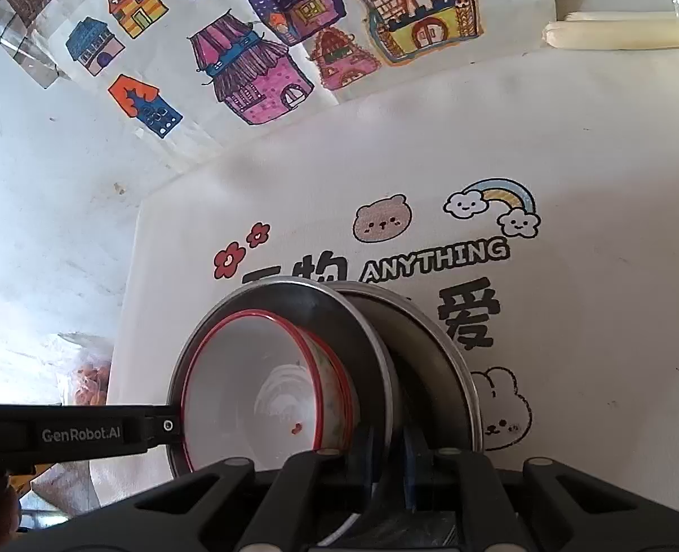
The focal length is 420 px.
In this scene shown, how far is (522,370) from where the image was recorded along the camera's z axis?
0.588 ft

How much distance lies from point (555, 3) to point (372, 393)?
30.0cm

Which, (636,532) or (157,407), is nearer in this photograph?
(636,532)

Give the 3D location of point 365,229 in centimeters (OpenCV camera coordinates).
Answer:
(1.6, -2.9, 26.1)

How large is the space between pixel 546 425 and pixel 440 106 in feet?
0.731

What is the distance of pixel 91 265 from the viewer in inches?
22.18

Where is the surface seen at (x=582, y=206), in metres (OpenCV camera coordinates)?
(0.130, -0.042, 0.198)

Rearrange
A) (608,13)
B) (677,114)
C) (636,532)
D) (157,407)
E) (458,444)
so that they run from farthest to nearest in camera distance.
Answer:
(608,13)
(677,114)
(157,407)
(458,444)
(636,532)

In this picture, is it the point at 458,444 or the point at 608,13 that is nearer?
the point at 458,444

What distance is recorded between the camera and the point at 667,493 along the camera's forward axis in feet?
0.393

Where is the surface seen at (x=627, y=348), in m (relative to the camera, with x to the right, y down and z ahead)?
(0.132, 0.030, 0.157)

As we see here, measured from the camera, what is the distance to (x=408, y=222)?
248mm

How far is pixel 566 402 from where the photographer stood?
0.532ft

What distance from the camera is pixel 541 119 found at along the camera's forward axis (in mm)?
233

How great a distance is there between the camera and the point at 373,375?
0.444ft

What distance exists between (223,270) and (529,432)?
0.783 feet

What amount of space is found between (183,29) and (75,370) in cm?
99.0

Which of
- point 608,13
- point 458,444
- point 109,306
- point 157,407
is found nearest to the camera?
point 458,444

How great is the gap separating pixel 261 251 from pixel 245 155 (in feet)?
0.381

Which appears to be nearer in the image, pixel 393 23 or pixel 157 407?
pixel 157 407

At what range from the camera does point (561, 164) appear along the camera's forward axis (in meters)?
0.214

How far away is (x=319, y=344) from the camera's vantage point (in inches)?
5.63

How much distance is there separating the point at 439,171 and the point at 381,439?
0.181 metres
